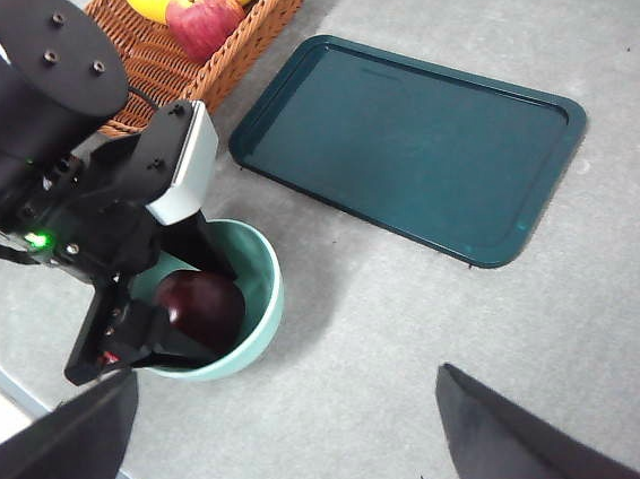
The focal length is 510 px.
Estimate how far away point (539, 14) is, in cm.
46.7
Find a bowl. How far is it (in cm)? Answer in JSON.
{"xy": [264, 273], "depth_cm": 36.9}
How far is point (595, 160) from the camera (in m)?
0.389
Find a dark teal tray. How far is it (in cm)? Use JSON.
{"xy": [414, 142], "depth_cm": 43.1}
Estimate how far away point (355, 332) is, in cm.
37.1
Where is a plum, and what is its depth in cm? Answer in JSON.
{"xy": [200, 307], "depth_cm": 32.4}
